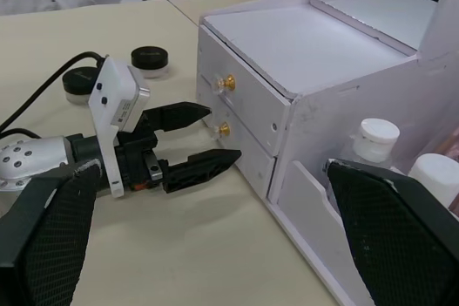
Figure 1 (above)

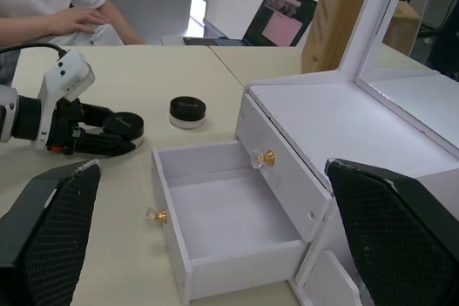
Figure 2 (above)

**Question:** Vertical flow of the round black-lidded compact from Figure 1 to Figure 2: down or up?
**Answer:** Down.

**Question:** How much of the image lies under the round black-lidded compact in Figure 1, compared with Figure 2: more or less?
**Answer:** More.

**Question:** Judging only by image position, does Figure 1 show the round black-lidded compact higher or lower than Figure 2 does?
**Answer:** Higher.

